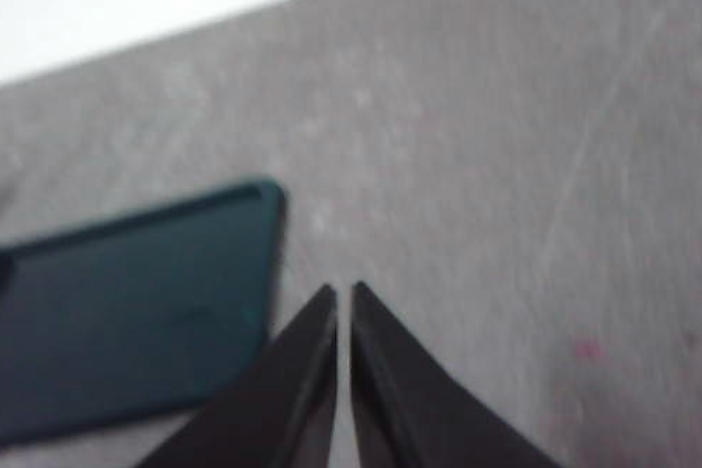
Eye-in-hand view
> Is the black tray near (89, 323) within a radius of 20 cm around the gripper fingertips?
no
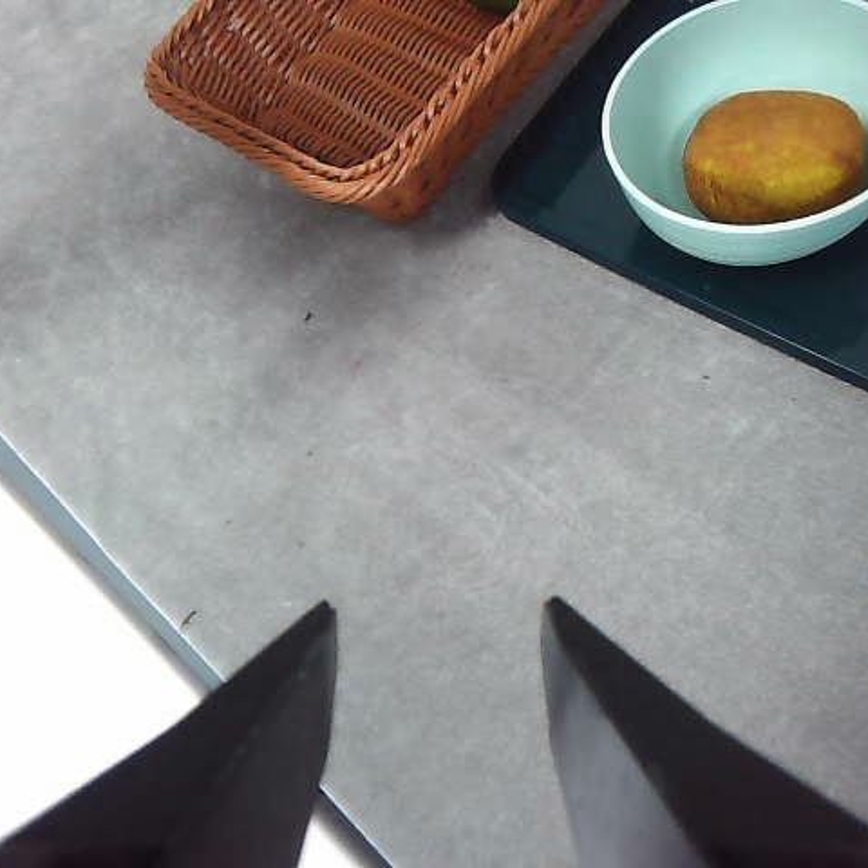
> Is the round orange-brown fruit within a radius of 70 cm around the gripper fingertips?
yes
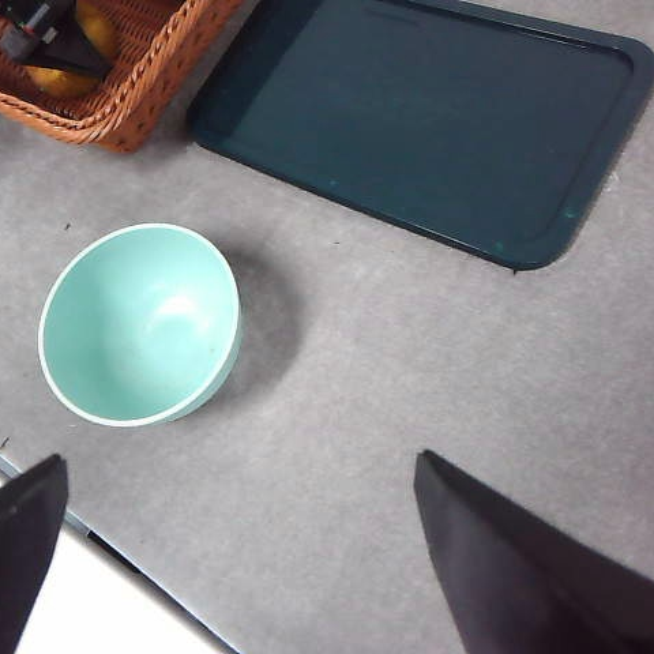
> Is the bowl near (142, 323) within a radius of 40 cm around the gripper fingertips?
yes
